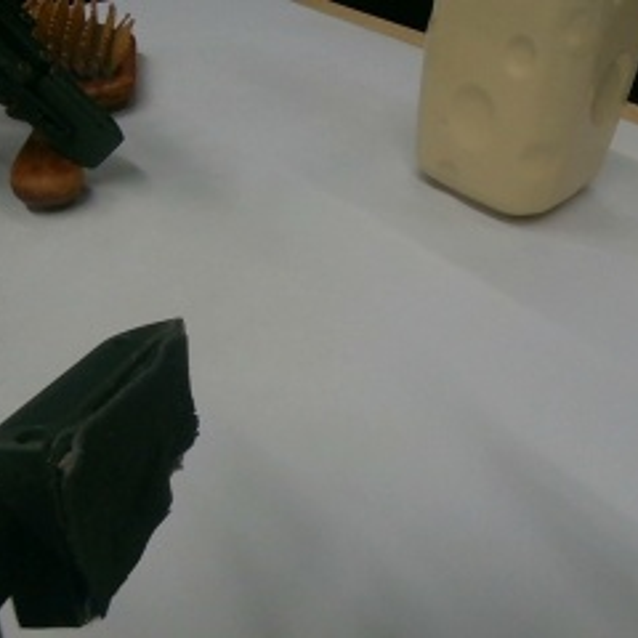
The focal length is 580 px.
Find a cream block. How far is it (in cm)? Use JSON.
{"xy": [530, 73], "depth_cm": 23.9}
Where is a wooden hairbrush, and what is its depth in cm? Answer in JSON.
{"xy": [86, 38], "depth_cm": 35.5}
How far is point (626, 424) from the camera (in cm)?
19.6
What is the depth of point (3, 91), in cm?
24.8
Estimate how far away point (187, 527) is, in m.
0.158
